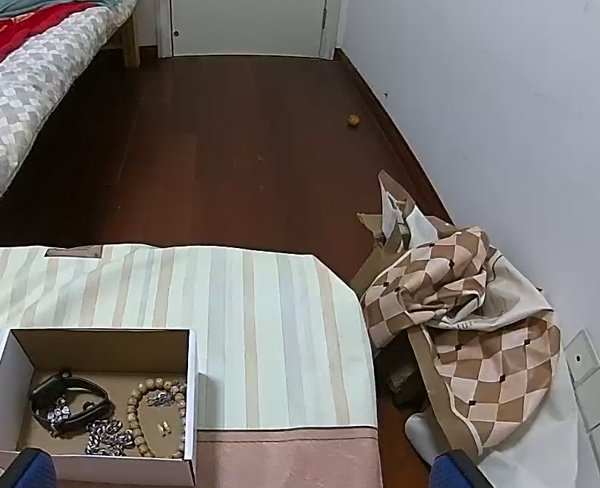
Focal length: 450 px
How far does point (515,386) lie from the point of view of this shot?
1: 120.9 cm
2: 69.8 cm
2
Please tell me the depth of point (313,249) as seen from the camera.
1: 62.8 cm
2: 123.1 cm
2
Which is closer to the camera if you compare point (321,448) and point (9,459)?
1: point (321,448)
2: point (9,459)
2
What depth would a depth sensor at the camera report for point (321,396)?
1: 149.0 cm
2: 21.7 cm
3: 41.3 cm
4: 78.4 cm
3
